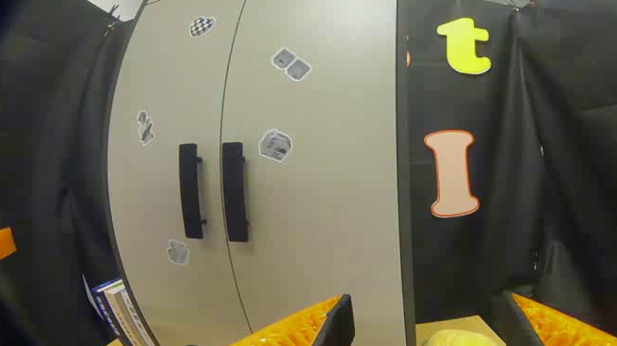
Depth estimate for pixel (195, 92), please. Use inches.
18.1 in, roughly.

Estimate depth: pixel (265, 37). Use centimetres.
Roughly 43.8 cm from the viewpoint.

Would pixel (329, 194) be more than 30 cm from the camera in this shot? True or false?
true

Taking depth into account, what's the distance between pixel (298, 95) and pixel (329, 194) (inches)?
Close to 6.5 in.

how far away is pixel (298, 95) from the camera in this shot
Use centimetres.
The depth is 42.6 cm.

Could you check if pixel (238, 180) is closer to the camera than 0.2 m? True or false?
false

